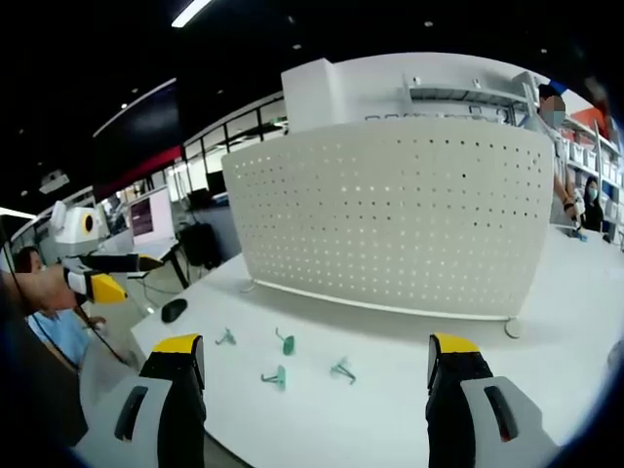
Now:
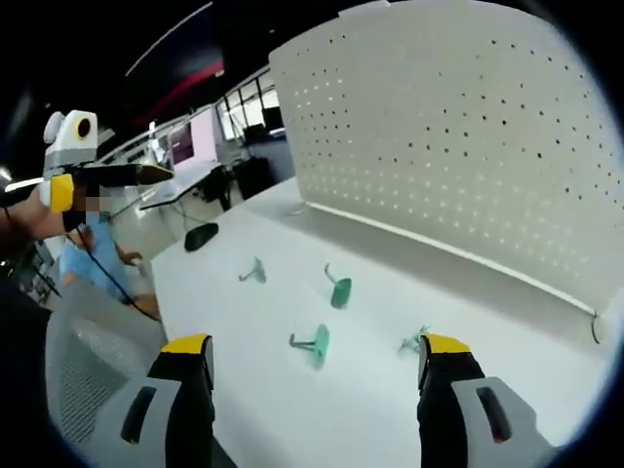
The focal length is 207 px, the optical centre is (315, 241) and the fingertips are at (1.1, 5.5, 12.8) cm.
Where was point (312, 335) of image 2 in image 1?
[274, 372]
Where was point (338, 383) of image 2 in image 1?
[298, 401]
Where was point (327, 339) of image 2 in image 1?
[284, 374]
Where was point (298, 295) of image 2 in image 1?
[260, 350]
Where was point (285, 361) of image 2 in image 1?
[258, 391]
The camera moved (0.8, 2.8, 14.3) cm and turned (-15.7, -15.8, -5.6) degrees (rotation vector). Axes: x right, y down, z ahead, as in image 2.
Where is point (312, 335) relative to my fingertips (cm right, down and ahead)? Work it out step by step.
Match in image 1: (274, 372)
Lens distortion: too large to triangulate
Depth by eye ≈ 21.4 cm
Right of the camera ≈ -0.4 cm
Down from the camera ≈ 10.5 cm
From the fingertips = (right, down, depth) − fingertips = (-0.4, 10.5, 21.4) − (1.1, 5.5, 12.8) = (-1.5, 5.0, 8.6) cm
Is that point where the fingertips would close? no
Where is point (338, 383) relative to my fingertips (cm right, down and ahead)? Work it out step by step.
Match in image 1: (298, 401)
Lens distortion: too large to triangulate
Depth by eye ≈ 16.3 cm
Right of the camera ≈ 2.2 cm
Down from the camera ≈ 13.6 cm
From the fingertips = (right, down, depth) − fingertips = (2.2, 13.6, 16.3) − (1.1, 5.5, 12.8) = (1.1, 8.1, 3.5) cm
Is that point where the fingertips would close? no
